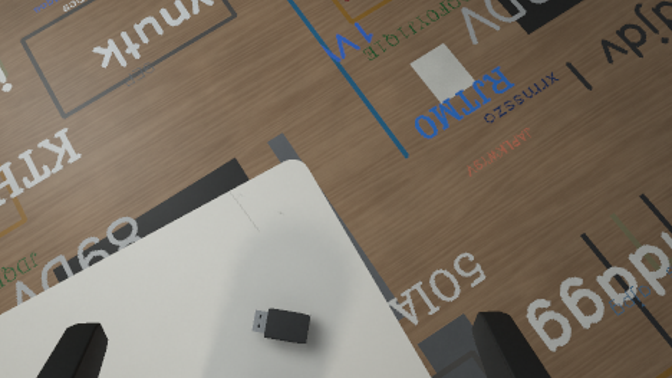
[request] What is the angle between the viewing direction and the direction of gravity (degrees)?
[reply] 18
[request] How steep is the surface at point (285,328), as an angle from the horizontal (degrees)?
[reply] 0
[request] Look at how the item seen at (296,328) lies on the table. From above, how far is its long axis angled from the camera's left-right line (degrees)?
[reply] 8
